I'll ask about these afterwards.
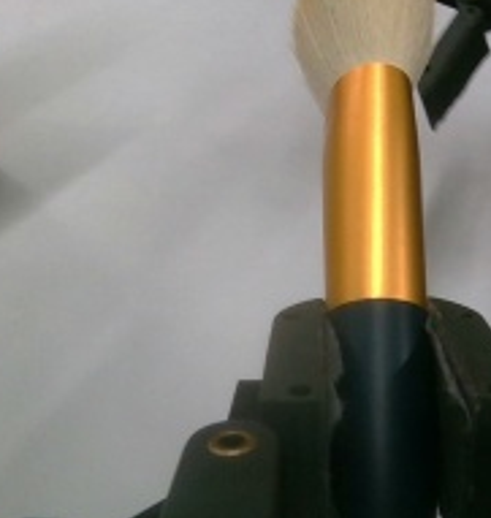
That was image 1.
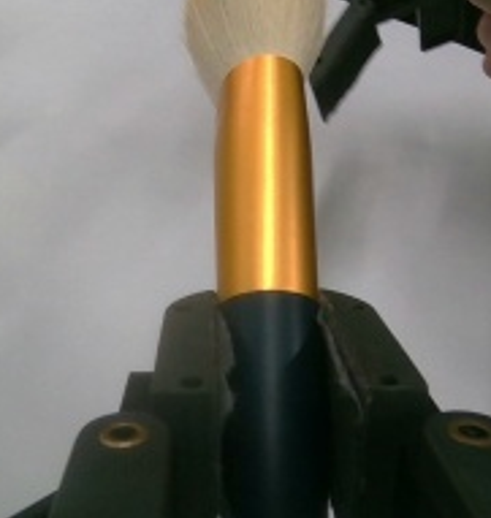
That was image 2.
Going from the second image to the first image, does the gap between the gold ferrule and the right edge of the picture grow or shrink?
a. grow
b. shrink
b
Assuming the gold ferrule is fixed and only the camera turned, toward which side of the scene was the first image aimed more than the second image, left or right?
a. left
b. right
a
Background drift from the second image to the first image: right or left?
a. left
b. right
b
